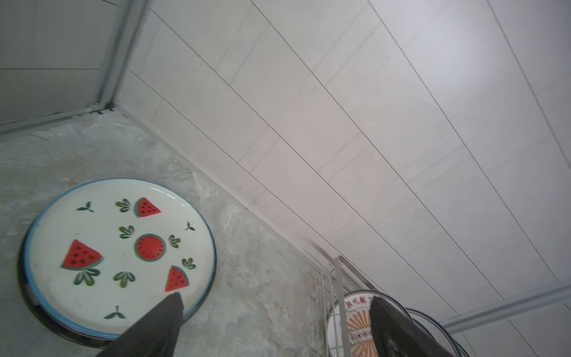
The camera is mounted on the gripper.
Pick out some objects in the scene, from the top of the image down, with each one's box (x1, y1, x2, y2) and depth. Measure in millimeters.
white patterned plate: [24, 179, 216, 339], 239 mm
white patterned plate: [326, 291, 411, 357], 468 mm
white patterned plate: [406, 308, 461, 357], 416 mm

